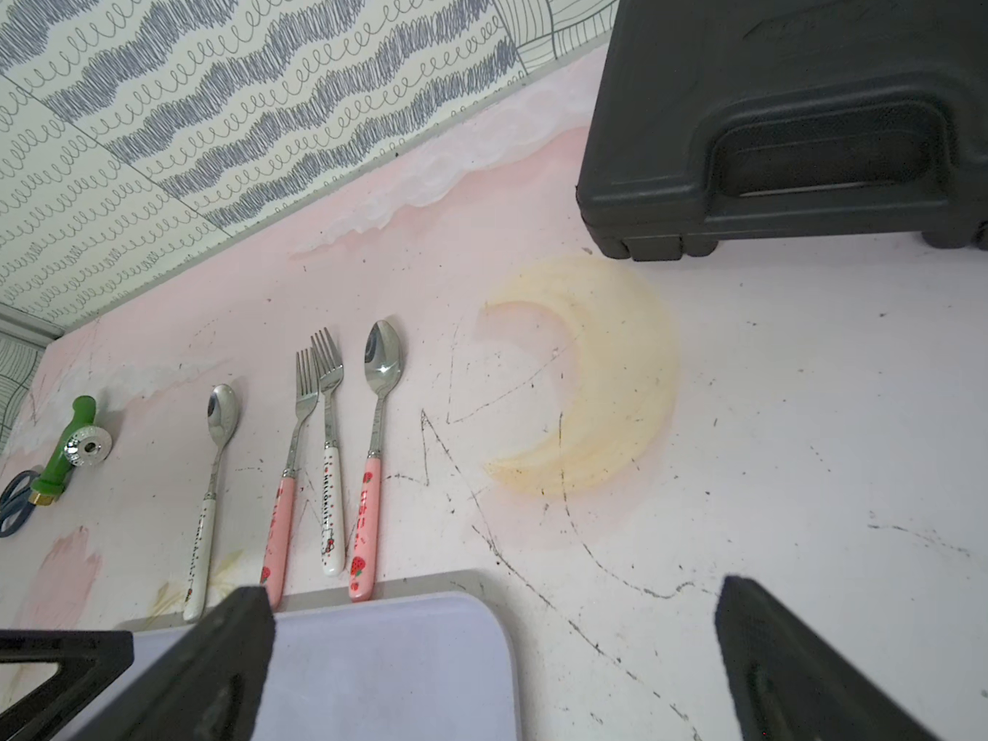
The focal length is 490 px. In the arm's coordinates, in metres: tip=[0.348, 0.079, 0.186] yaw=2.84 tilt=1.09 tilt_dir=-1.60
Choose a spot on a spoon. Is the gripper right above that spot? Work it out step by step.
Spoon: at (386, 346)
Where the gripper would land: (659, 643)
Gap right in the picture ≈ -0.167 m
Gap up in the picture ≈ 0.180 m
Picture right, in the arm's axes = (cos(yaw), sin(yaw)) = (cos(2.84), sin(2.84)) = (-0.955, 0.297)
Picture up, in the arm's axes = (-sin(yaw), cos(yaw)) = (-0.297, -0.955)
Move = gap right × picture right + gap up × picture up = -0.167 × (-0.955, 0.297) + 0.180 × (-0.297, -0.955) = (0.106, -0.221) m
Target = tip + move = (0.348, 0.079) + (0.106, -0.221) = (0.454, -0.142) m
Distance to move = √(0.106² + (-0.221)²) = 0.245 m
Lined up (within 0.02 m)? 0.245 ≥ 0.02, so no
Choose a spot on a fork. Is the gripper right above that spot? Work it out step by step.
Fork: at (322, 346)
Where the gripper would land: (659, 643)
Gap right in the picture ≈ -0.247 m
Gap up in the picture ≈ 0.208 m
Picture right, in the arm's axes = (cos(yaw), sin(yaw)) = (cos(2.84), sin(2.84)) = (-0.955, 0.297)
Picture up, in the arm's axes = (-sin(yaw), cos(yaw)) = (-0.297, -0.955)
Move = gap right × picture right + gap up × picture up = -0.247 × (-0.955, 0.297) + 0.208 × (-0.297, -0.955) = (0.174, -0.272) m
Target = tip + move = (0.348, 0.079) + (0.174, -0.272) = (0.522, -0.193) m
Distance to move = √(0.174² + (-0.272)²) = 0.323 m
Lined up (within 0.02 m)? 0.323 ≥ 0.02, so no
